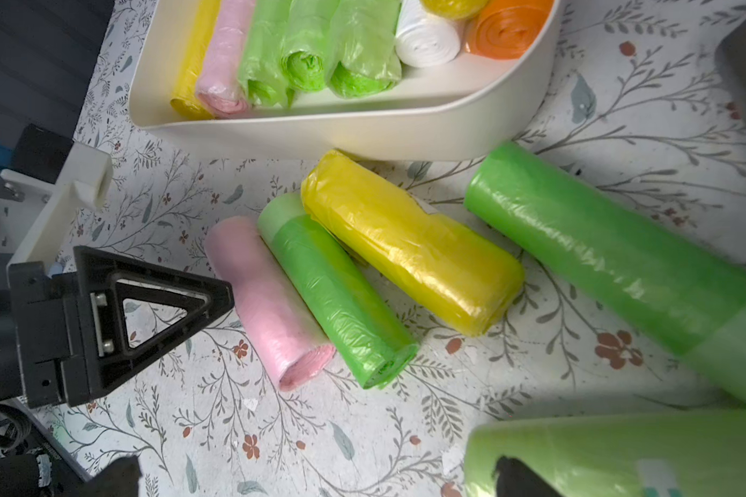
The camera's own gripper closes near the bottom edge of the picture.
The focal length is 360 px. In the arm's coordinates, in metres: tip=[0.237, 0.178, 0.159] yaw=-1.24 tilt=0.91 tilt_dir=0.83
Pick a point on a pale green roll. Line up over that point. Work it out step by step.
Pale green roll: pixel (657, 493)
Going straight down, the gripper lands at: (450, 432)
Gap right in the picture ≈ 0.084 m
Gap up in the picture ≈ -0.011 m
Picture right, in the arm's axes = (cos(yaw), sin(yaw)) = (cos(-1.24), sin(-1.24)) = (0.325, -0.946)
Picture up, in the arm's axes = (-sin(yaw), cos(yaw)) = (0.946, 0.325)
Move = gap right × picture right + gap up × picture up = 0.084 × (0.325, -0.946) + (-0.011) × (0.946, 0.325) = (0.017, -0.083) m
New position = tip + move = (0.237, 0.178) + (0.017, -0.083) = (0.254, 0.095) m
Length of the move = √(0.017² + (-0.083)²) = 0.085 m
Already lined up (within 0.02 m)? 0.085 ≥ 0.02, so no
